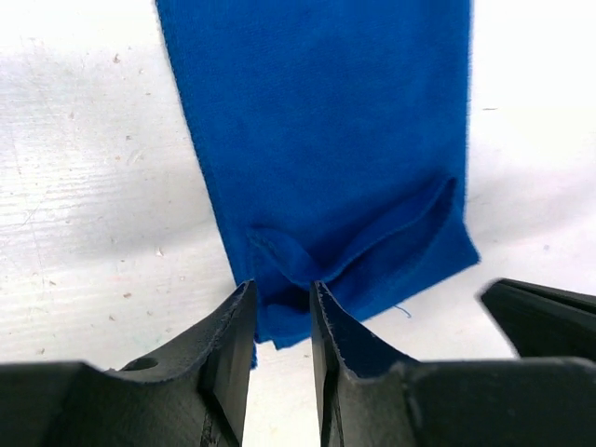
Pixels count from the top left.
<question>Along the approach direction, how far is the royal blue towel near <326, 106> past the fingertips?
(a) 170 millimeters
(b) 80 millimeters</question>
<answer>(b)</answer>
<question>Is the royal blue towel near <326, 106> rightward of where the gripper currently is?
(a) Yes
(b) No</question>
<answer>(a)</answer>
